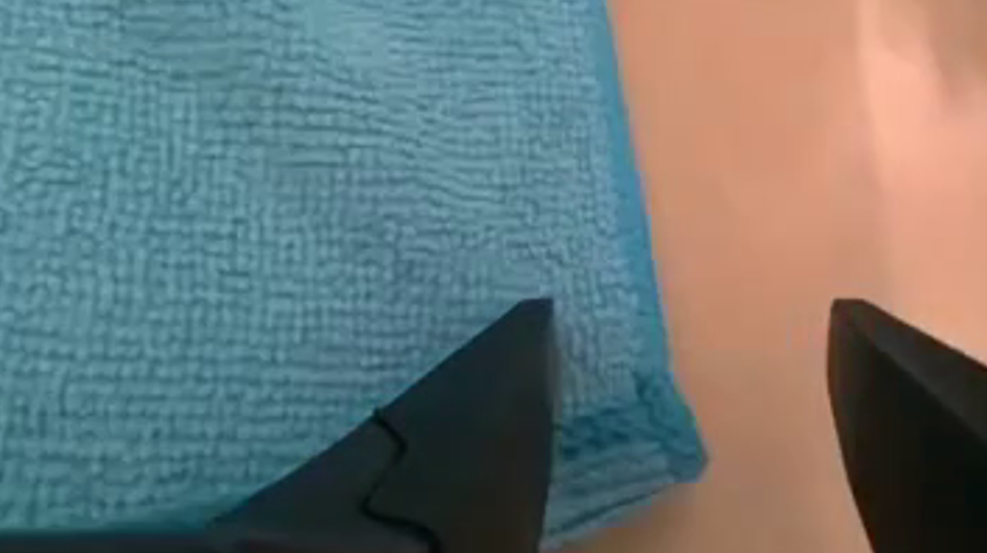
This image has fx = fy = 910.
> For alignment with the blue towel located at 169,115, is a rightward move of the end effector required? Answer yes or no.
no
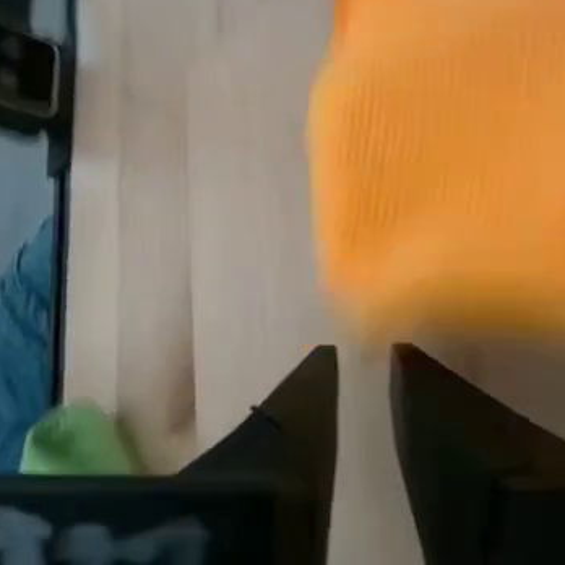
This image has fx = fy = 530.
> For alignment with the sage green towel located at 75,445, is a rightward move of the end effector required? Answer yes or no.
no
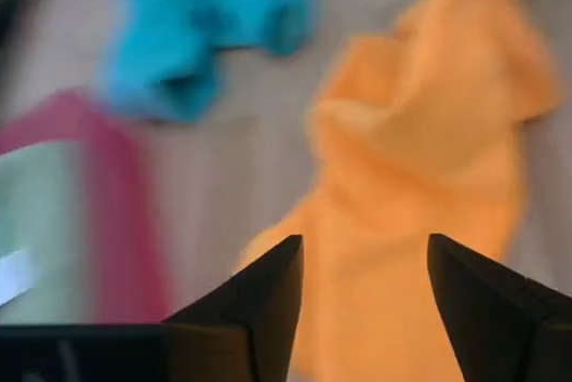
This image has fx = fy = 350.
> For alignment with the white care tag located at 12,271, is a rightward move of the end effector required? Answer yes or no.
no
